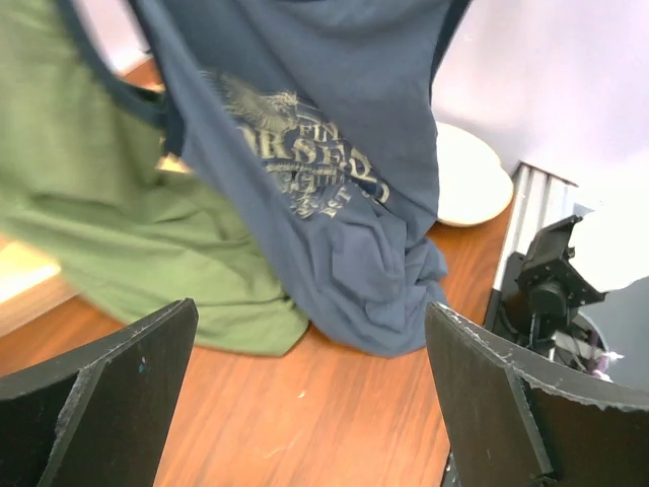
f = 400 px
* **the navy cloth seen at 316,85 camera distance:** 32.5cm
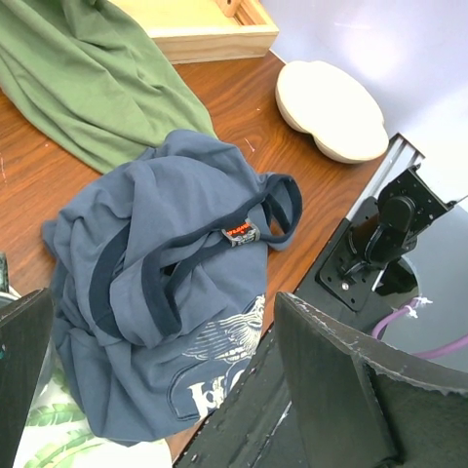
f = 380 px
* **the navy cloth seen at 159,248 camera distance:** 32.5cm
